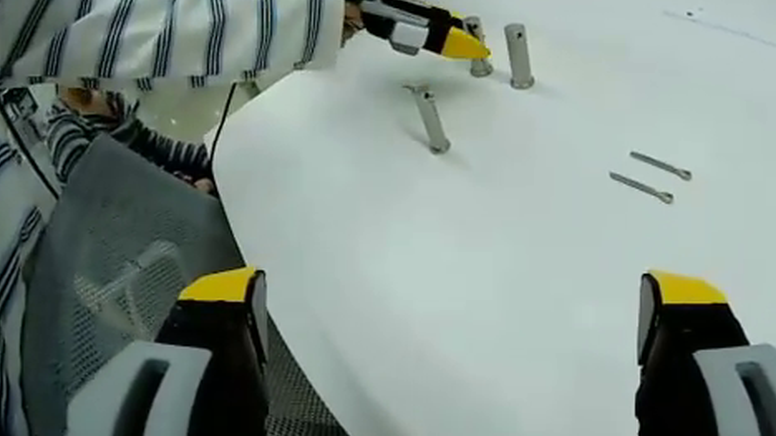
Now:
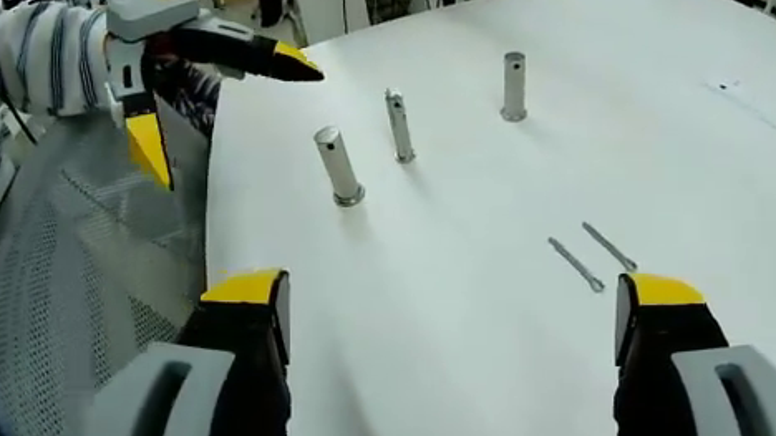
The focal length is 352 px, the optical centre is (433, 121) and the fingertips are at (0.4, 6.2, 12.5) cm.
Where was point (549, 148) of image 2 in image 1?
[567, 101]
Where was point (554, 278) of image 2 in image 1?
[628, 204]
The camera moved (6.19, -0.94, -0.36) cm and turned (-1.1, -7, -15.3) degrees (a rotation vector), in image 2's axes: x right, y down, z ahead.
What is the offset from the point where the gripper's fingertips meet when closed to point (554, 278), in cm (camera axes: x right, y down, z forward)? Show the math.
In image 1: (628, 204)
Lens distortion: too large to triangulate
Depth by eye ≈ 19.7 cm
Right of the camera ≈ 7.6 cm
Down from the camera ≈ 9.9 cm
From the fingertips = (right, down, depth) - fingertips = (7.6, 9.9, 19.7) - (0.4, 6.2, 12.5) = (7.2, 3.7, 7.2) cm
If I closed now, would that point be between the fingertips? no
